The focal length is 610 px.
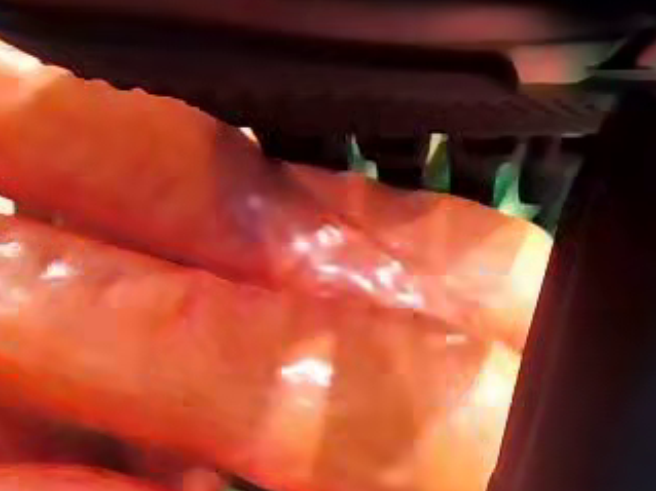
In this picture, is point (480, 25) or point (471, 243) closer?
point (480, 25)

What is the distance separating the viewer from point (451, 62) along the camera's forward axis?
0.063 meters

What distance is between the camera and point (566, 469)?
2.24 inches

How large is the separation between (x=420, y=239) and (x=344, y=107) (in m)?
0.041

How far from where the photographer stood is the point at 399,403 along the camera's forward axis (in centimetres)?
9.7

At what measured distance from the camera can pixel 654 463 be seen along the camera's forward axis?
4.8 cm

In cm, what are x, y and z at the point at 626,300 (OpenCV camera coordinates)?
(2.6, 0.5, 5.0)

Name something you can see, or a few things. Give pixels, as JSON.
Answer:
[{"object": "carrots", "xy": [169, 374]}]

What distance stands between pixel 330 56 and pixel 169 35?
1.5 centimetres

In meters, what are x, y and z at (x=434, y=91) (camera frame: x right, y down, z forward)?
(0.012, -0.018, 0.070)

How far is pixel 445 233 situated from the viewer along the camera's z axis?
113 millimetres

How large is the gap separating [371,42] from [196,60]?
0.019 m

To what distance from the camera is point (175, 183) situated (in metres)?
0.108

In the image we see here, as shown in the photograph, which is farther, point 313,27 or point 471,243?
point 471,243

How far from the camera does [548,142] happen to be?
0.095 m

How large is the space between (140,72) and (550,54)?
0.147ft

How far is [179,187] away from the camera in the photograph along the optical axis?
10.8 cm

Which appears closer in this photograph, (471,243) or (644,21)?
(644,21)
